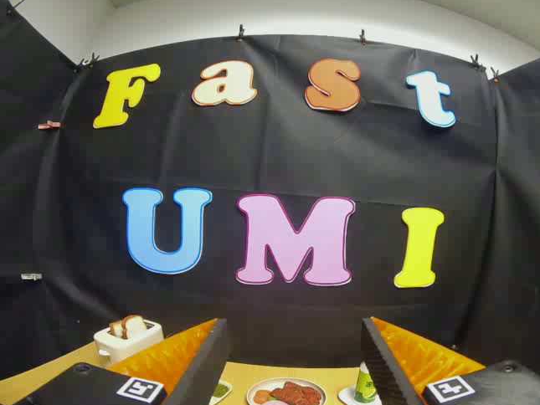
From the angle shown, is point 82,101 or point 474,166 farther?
point 82,101

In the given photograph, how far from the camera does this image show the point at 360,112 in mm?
776

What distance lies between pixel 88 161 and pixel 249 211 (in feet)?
2.290

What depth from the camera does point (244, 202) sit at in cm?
79.6

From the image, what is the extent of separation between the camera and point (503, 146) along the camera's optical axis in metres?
0.699

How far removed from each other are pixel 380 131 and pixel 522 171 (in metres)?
0.532

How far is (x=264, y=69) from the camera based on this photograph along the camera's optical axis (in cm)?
82.1

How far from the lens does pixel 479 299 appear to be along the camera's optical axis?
675mm

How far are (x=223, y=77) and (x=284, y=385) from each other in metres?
1.097

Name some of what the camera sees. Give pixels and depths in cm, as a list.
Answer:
- white coaster (351,402): 47.4 cm

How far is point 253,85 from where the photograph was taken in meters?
0.822

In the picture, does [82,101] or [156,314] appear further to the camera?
[82,101]

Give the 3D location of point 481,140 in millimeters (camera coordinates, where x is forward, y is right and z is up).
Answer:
(718, 720, 259)

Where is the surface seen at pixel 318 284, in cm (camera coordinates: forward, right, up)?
(75.3, 13.7, -27.4)

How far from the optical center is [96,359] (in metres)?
0.621

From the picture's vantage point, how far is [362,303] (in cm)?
73.1

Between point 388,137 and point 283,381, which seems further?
point 388,137

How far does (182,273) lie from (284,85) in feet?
2.465
